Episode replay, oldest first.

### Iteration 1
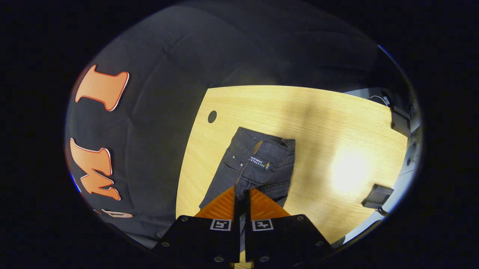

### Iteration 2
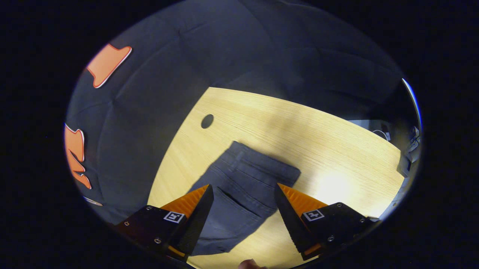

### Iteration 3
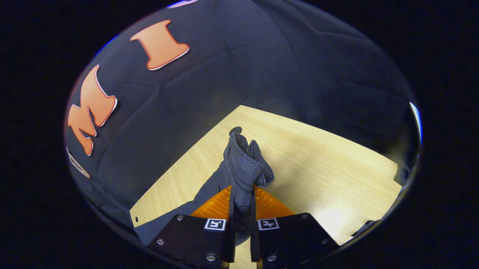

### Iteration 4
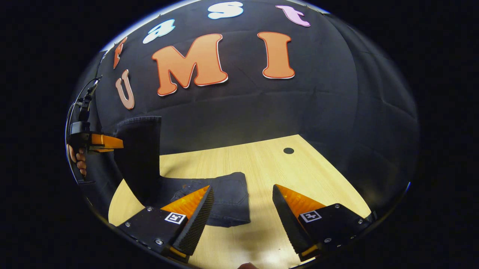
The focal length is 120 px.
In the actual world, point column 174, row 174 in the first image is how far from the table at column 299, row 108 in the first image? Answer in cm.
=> about 68.5 centimeters
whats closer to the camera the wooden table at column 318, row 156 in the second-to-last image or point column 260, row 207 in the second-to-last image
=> point column 260, row 207 in the second-to-last image
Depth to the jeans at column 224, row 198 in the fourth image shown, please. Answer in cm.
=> about 32.6 centimeters
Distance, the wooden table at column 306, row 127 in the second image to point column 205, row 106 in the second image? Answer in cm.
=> about 36.4 centimeters
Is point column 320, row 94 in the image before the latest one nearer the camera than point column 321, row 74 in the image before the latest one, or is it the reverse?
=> point column 321, row 74 in the image before the latest one
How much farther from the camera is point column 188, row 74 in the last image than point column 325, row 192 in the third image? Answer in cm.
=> 25.9 centimeters
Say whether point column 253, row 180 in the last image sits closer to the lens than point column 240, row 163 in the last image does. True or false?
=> true
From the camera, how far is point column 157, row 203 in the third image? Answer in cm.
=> about 36.6 centimeters
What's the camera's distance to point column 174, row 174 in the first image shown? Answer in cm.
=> about 57.5 centimeters
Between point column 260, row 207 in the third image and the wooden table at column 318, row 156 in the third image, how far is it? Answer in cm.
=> about 22.7 centimeters
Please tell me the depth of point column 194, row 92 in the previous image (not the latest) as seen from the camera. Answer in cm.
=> about 42.1 centimeters
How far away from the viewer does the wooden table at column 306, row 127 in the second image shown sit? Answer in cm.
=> about 22.4 centimeters
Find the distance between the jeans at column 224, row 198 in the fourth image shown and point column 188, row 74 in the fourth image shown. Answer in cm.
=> about 57.9 centimeters
